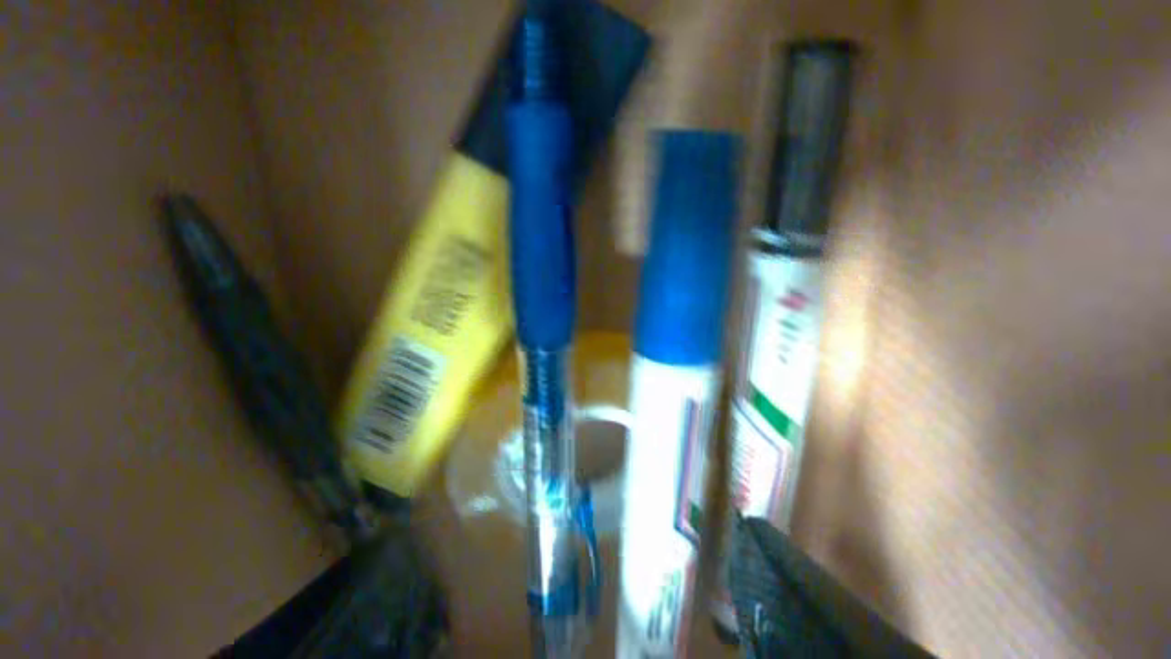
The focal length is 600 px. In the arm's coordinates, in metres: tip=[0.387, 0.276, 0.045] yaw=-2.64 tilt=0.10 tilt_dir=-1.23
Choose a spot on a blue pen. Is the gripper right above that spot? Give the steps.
Blue pen: pixel (533, 275)
Where the gripper would land: (577, 440)
Offset right in the picture ≈ -0.008 m
Offset up in the picture ≈ 0.039 m
Picture right, in the arm's axes = (cos(yaw), sin(yaw)) = (cos(-2.64), sin(-2.64)) = (-0.877, -0.481)
Picture up, in the arm's axes = (-sin(yaw), cos(yaw)) = (0.481, -0.877)
Move = offset right · picture right + offset up · picture up = -0.008 · (-0.877, -0.481) + 0.039 · (0.481, -0.877) = (0.026, -0.030) m
New position = tip + move = (0.387, 0.276) + (0.026, -0.030) = (0.413, 0.246) m
Distance to move = √(0.026² + (-0.030)²) = 0.040 m
Lined up (within 0.02 m)? 0.040 ≥ 0.02, so no
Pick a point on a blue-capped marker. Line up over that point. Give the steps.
Blue-capped marker: pixel (681, 367)
Where the gripper would land: (577, 440)
Offset right in the picture ≈ 0.018 m
Offset up in the picture ≈ 0.022 m
Picture right, in the arm's axes = (cos(yaw), sin(yaw)) = (cos(-2.64), sin(-2.64)) = (-0.877, -0.481)
Picture up, in the arm's axes = (-sin(yaw), cos(yaw)) = (0.481, -0.877)
Move = offset right · picture right + offset up · picture up = 0.018 · (-0.877, -0.481) + 0.022 · (0.481, -0.877) = (-0.005, -0.028) m
New position = tip + move = (0.387, 0.276) + (-0.005, -0.028) = (0.382, 0.248) m
Distance to move = √((-0.005)² + (-0.028)²) = 0.028 m
Lined up before the move (within 0.02 m)? 0.028 ≥ 0.02, so no
